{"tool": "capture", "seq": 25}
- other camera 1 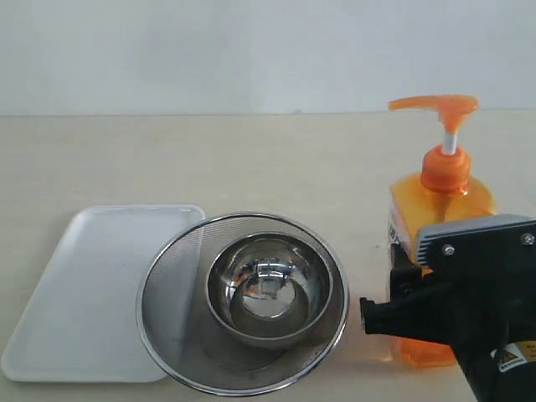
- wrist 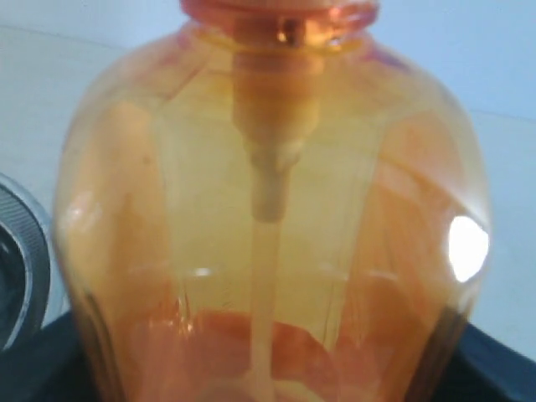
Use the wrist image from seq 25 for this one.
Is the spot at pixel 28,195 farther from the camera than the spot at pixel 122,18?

No.

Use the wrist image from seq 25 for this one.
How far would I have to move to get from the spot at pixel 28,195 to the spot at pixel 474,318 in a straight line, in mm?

310 millimeters.

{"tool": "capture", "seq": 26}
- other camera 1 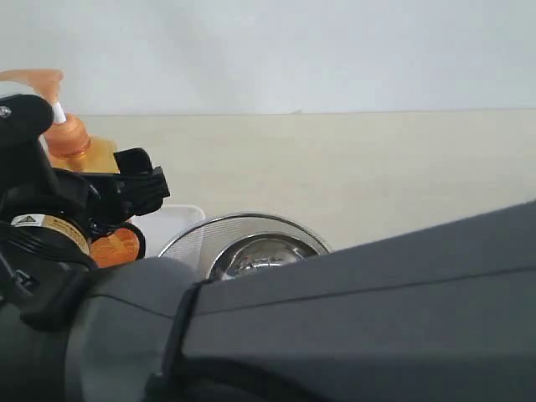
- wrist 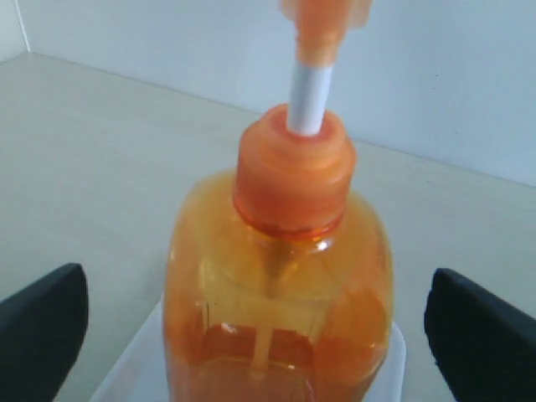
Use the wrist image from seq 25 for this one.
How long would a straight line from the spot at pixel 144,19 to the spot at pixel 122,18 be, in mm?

30 millimeters.

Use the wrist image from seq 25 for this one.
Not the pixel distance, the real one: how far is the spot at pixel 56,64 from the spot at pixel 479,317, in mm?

537 millimeters.

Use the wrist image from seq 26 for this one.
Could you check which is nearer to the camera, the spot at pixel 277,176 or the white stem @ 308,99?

The spot at pixel 277,176.

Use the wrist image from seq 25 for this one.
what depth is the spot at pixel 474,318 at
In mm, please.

304 millimeters.

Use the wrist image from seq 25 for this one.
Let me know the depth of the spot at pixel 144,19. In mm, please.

533 millimeters.

